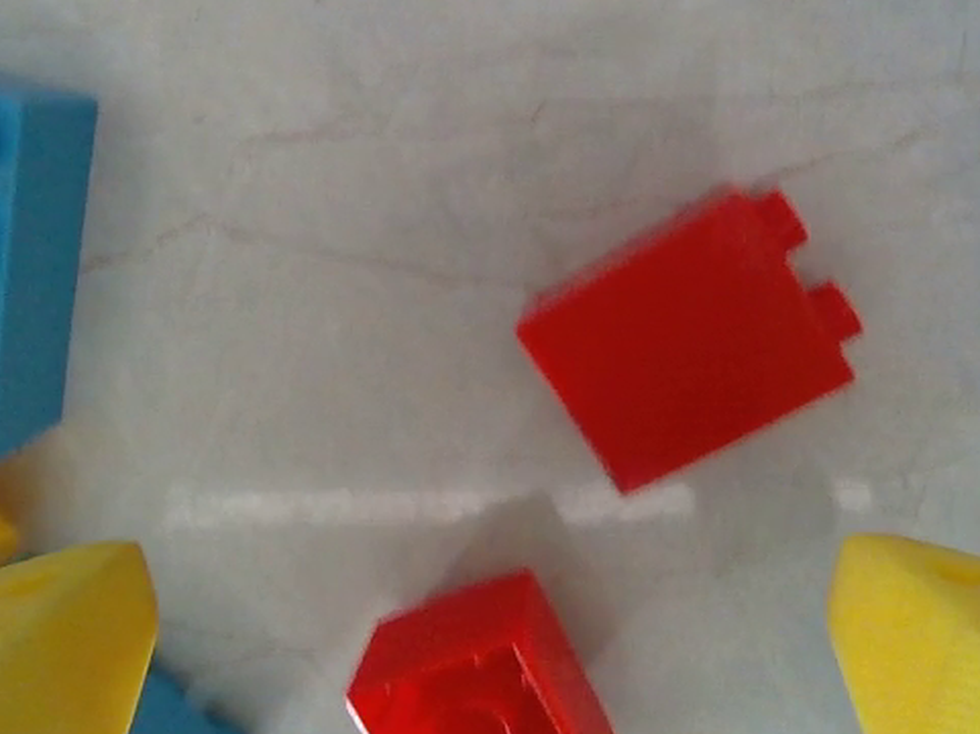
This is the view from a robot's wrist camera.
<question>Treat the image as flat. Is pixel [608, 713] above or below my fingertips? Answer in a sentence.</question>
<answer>In the image, pixel [608, 713] is below the fingertips.</answer>
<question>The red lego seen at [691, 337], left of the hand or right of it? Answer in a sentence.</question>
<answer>Horizontally, the red lego seen at [691, 337] is offset from the gripper to the right.</answer>
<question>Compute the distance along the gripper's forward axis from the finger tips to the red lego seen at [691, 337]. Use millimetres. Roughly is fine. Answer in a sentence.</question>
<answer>The fingertips would draw level with the red lego seen at [691, 337] after a forward move of 31 mm.</answer>
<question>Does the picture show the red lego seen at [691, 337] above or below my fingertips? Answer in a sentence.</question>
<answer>The red lego seen at [691, 337] appears above the fingertips in the picture.</answer>
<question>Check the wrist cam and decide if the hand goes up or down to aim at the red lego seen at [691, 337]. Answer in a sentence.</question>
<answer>In the wrist camera frame, the gripper points at the red lego seen at [691, 337] by going up.</answer>
